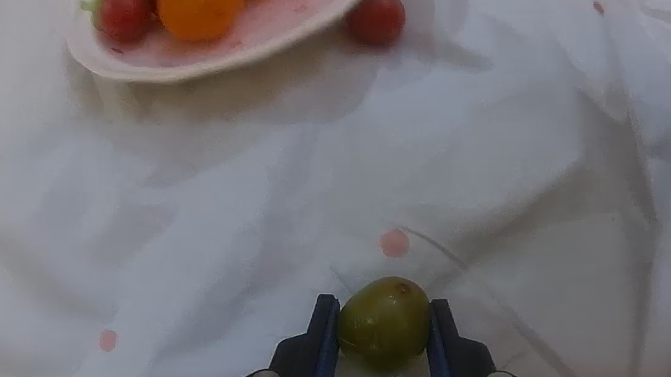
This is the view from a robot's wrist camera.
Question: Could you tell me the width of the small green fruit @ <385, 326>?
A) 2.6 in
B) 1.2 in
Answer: B

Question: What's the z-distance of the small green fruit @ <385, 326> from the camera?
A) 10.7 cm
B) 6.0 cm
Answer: A

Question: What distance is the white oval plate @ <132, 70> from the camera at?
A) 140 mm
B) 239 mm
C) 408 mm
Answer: A

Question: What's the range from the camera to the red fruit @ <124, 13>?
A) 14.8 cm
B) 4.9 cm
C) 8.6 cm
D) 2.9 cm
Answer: A

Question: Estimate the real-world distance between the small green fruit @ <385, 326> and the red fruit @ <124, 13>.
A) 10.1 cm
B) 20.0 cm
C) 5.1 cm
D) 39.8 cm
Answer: B

